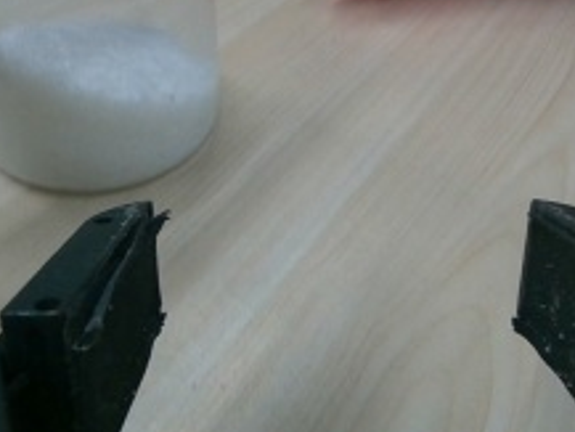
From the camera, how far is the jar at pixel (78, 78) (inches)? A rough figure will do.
That's 6 in.
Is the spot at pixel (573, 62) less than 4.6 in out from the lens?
no
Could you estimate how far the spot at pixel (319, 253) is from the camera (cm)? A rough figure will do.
Roughly 17 cm.
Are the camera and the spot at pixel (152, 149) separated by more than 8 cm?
yes
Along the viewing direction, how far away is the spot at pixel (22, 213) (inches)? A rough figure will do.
Maybe 7 in.
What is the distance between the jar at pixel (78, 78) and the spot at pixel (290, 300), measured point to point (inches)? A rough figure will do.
~3 in
